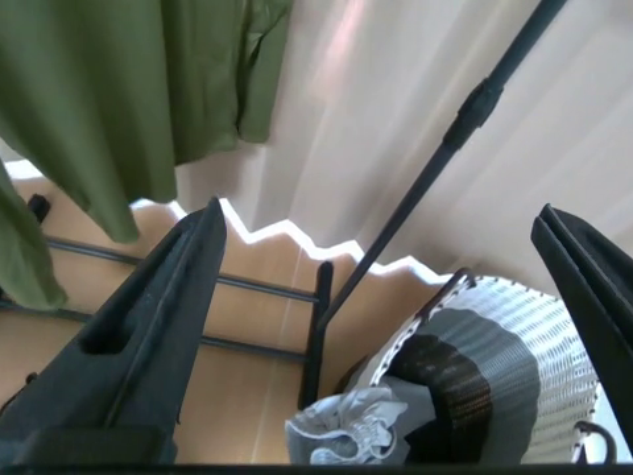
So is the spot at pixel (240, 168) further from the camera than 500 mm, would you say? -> yes
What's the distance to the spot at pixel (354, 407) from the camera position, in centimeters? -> 58.0 cm, roughly.
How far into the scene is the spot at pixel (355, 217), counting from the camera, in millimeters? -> About 1126 mm from the camera.
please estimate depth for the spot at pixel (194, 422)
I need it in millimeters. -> Estimated at 930 mm.
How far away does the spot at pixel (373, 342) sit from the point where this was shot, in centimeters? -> Roughly 112.3 cm from the viewpoint.
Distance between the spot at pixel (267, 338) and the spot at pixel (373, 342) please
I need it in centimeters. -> Around 28.4 cm.
